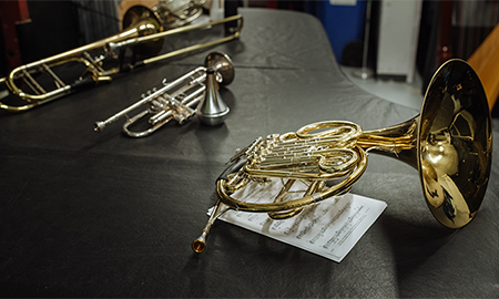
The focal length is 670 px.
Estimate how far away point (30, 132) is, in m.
1.546
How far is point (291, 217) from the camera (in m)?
1.151
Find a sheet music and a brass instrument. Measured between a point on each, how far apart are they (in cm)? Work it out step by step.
Sheet music: at (312, 222), depth ≈ 116.6 cm
Brass instrument: at (347, 146), depth ≈ 117.0 cm
Offset in the image plane ≈ 14.5 cm
Depth offset = 117.0 - 116.6 = 0.4 cm
Distance = √(offset in the image plane² + depth offset²) = √(14.5² + 0.4²) = 14.5 cm
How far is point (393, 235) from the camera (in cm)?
113.8
